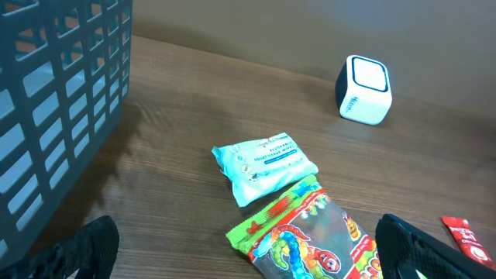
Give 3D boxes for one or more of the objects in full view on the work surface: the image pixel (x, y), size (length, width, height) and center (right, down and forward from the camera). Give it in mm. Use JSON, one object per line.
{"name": "gummy candy bag", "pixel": [256, 169], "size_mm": [115, 76, 34], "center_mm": [23, 35, 316]}

